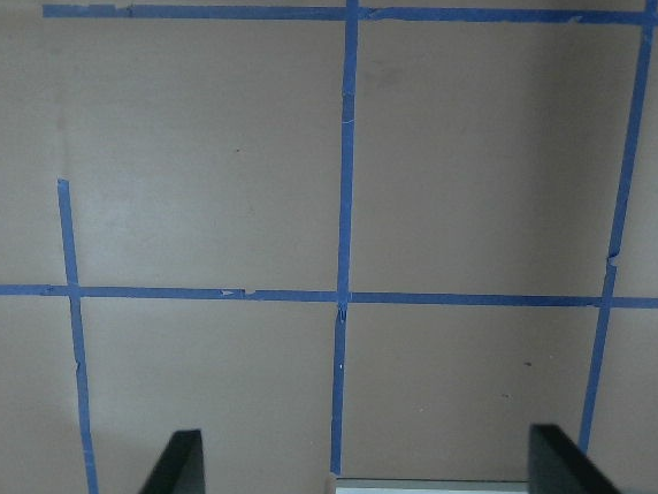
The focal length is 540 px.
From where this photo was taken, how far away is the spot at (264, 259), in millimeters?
480 millimeters
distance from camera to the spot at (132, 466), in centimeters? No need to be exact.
53 centimeters
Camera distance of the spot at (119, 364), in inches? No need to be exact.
20 inches
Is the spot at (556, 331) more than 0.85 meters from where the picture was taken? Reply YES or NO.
NO
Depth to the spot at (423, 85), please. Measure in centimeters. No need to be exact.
44 centimeters
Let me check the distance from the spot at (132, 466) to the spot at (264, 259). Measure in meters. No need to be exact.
0.26 meters
